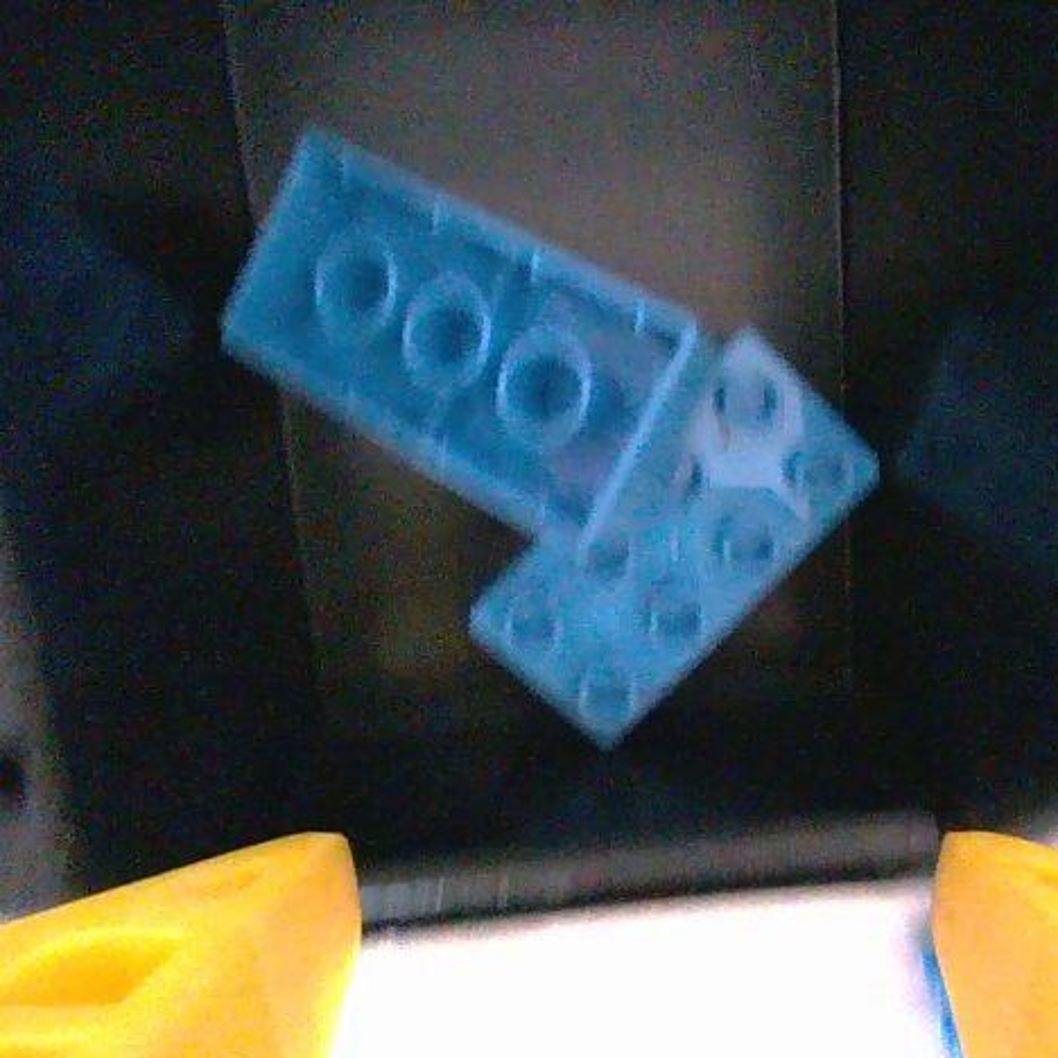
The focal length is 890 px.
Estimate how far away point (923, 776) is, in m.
0.136
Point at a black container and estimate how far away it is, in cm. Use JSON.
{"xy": [202, 597], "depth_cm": 12.3}
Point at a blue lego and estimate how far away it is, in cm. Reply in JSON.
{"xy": [602, 620], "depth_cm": 14.2}
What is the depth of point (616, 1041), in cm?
18.5
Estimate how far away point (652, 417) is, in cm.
12.9
